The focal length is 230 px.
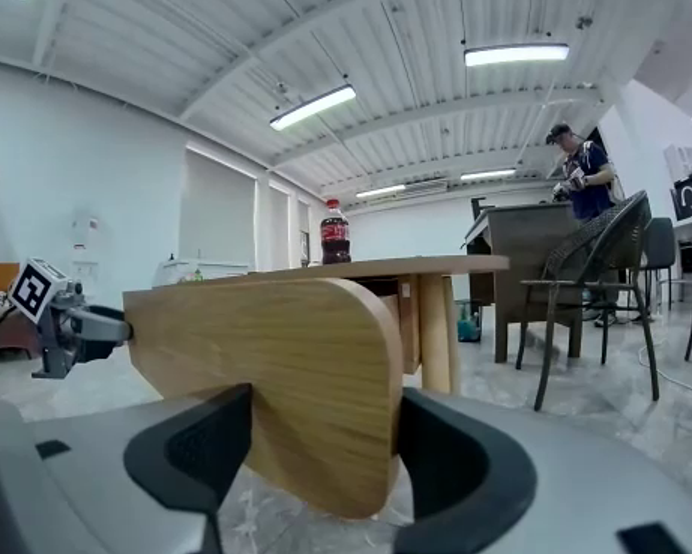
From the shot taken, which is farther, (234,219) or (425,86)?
(234,219)

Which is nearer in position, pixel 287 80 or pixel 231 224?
pixel 287 80

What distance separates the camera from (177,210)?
7.966ft

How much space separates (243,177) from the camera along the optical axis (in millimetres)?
3720

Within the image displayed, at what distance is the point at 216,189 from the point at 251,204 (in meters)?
0.767

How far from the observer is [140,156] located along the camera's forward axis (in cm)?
191.6

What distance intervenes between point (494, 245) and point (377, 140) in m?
3.597

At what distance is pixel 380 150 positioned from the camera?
411.0 cm

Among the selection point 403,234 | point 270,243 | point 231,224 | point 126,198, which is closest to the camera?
point 126,198

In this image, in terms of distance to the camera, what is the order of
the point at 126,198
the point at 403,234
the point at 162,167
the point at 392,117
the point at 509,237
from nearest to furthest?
1. the point at 509,237
2. the point at 126,198
3. the point at 162,167
4. the point at 392,117
5. the point at 403,234

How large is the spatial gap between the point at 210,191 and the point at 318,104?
205.4 centimetres

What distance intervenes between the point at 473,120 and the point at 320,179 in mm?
3442

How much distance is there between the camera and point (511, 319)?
3.210ft

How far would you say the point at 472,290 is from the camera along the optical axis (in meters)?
1.681

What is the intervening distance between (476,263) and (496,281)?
0.986m

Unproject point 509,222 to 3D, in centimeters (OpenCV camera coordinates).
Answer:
(80.5, -26.4, 98.0)

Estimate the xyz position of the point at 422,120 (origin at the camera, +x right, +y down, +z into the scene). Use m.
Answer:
(1.157, -2.295, 2.909)

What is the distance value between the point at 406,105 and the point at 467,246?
8.318 ft

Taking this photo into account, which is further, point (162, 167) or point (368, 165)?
point (368, 165)

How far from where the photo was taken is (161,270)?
85.10 inches

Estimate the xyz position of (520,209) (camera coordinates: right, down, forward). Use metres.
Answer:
(0.859, -0.330, 0.955)

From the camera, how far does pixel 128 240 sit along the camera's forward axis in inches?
72.37

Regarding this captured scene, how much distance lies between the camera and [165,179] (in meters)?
2.254
